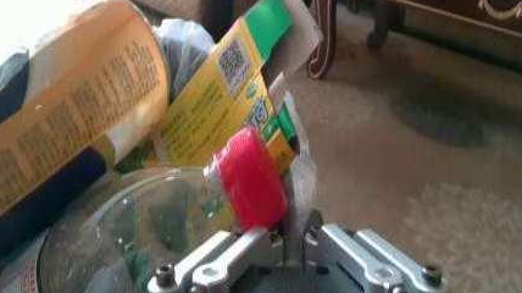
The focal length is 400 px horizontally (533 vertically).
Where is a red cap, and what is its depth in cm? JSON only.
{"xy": [253, 187], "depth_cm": 16.1}
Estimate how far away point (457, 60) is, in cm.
229.2
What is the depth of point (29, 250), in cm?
16.0
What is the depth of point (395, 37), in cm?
251.7
